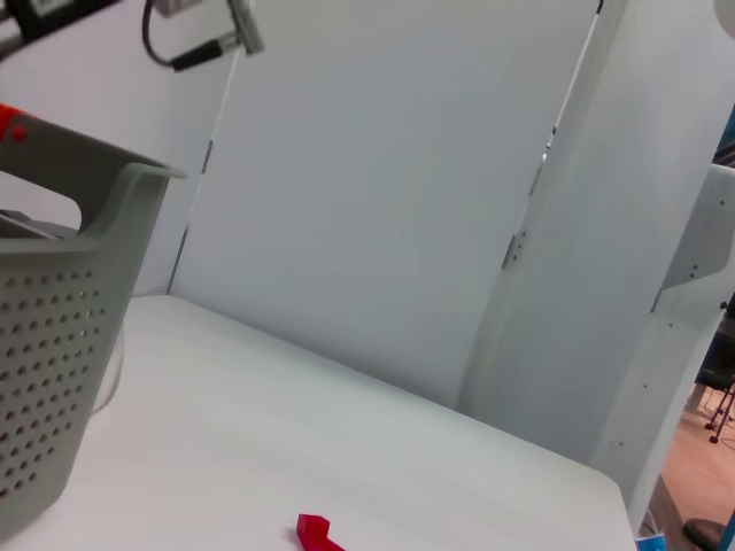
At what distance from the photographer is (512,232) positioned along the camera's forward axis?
0.840m

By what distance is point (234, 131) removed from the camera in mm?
884

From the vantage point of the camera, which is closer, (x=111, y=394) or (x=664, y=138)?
(x=111, y=394)

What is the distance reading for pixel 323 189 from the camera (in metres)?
0.870

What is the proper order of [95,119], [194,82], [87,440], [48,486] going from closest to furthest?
[48,486] → [87,440] → [95,119] → [194,82]

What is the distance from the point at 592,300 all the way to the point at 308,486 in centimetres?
48.1

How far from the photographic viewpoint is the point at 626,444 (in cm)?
166.9

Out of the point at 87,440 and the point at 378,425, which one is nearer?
the point at 87,440

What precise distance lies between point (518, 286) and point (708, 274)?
3.272 ft

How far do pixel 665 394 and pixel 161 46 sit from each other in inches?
54.95

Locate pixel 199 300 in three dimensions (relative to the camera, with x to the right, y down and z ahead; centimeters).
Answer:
(-21.0, 2.5, 91.2)

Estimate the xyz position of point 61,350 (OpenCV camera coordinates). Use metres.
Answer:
(-0.134, 0.031, 0.316)

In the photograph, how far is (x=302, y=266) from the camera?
2.899ft

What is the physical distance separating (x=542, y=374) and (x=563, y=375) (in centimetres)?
2.5

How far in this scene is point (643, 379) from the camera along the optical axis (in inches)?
65.23

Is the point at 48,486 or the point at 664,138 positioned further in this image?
the point at 664,138

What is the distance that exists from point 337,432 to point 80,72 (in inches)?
15.67

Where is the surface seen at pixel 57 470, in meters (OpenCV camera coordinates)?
(-0.151, 0.095, 0.354)

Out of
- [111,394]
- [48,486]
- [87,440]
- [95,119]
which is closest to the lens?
[48,486]

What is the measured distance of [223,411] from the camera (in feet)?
1.948

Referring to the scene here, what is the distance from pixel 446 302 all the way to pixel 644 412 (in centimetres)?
101.9

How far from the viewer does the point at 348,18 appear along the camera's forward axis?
84.7cm

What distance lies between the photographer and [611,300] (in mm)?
844
